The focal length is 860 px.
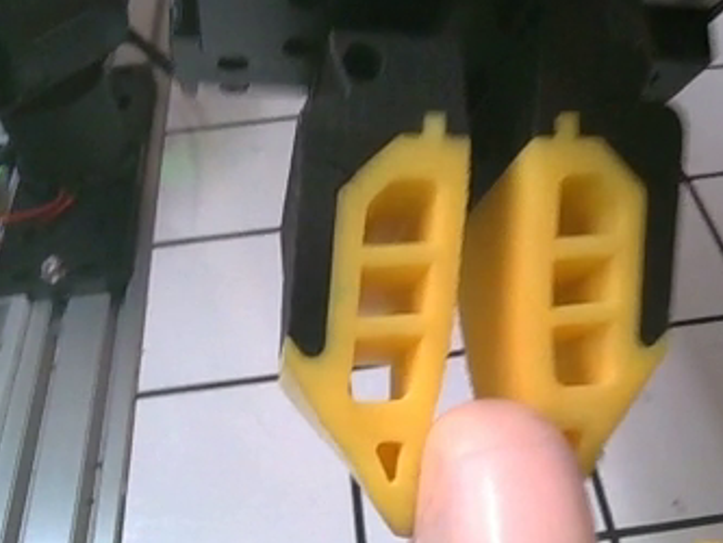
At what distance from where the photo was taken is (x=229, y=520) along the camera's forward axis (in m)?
0.358

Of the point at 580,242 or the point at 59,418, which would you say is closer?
the point at 580,242

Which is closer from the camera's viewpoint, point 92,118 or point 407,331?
point 407,331

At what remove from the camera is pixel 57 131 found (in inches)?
17.93

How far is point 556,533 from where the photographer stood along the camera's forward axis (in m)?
0.106

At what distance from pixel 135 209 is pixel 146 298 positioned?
6.5cm

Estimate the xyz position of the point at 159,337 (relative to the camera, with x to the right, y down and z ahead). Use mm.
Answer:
(-99, 33, 429)

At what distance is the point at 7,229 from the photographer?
47.3 cm

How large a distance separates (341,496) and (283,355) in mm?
244

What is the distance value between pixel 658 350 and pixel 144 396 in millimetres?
309

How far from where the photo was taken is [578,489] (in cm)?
11.1

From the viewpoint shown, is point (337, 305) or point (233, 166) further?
point (233, 166)

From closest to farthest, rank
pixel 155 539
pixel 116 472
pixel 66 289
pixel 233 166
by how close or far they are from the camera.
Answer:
1. pixel 155 539
2. pixel 116 472
3. pixel 66 289
4. pixel 233 166

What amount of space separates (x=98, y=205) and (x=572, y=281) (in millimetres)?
388

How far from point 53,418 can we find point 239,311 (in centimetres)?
10.0

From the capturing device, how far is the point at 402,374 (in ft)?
0.442

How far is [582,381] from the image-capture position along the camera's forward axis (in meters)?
0.140

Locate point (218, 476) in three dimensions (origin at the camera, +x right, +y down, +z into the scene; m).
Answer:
(-0.061, 0.088, 0.372)

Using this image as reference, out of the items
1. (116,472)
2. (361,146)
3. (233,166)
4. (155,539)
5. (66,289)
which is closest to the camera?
(361,146)

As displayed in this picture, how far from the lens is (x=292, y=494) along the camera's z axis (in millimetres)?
362

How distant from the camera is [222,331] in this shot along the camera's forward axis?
42.7cm

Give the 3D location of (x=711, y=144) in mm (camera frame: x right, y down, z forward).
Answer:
(204, -74, 489)

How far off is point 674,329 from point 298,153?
1.048 feet
